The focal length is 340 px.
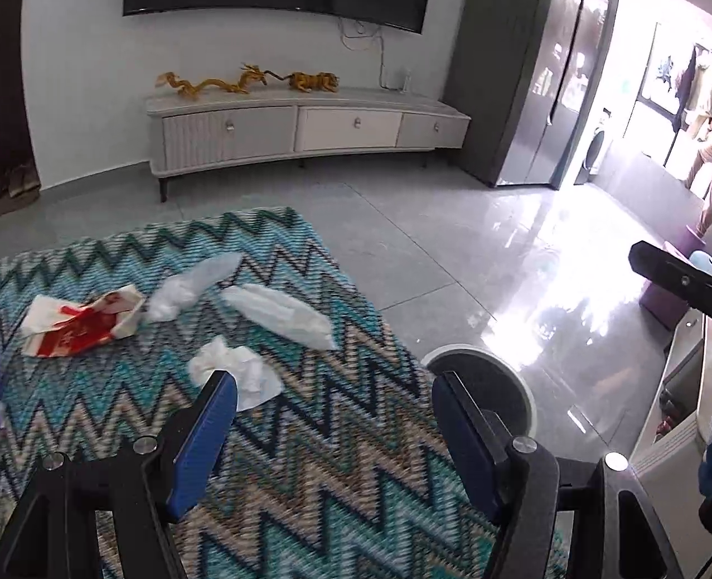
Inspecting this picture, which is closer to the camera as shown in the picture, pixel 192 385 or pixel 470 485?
pixel 470 485

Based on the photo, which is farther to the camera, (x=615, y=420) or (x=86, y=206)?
(x=86, y=206)

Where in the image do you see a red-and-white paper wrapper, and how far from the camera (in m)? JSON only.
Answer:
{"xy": [81, 324], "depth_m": 0.238}

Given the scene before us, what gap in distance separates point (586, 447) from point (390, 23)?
6.763 feet

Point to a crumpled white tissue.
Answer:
[235,371]

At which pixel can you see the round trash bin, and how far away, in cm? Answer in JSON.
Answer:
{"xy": [513, 380], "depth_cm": 58.5}

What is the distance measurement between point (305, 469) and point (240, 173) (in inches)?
62.21

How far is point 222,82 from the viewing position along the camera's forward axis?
1.21 metres

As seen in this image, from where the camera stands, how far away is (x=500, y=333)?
1.05m

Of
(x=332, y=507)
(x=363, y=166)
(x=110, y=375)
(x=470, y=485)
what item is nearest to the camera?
(x=470, y=485)

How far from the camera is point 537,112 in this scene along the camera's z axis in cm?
172.1

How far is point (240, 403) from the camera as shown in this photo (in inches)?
9.39

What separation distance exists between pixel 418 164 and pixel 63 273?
2.04 meters

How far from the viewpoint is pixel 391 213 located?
148.6 cm

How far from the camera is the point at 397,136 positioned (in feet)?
5.67

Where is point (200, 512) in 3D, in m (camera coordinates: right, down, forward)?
(-0.101, 0.150, 0.177)

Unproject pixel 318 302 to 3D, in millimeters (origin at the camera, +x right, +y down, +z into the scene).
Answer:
(-37, 13, 343)

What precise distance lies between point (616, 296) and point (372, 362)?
5.784ft

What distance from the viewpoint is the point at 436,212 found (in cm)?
158.9

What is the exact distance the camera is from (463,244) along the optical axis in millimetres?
1416

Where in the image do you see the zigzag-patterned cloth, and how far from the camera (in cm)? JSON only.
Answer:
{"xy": [285, 486], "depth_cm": 20.6}
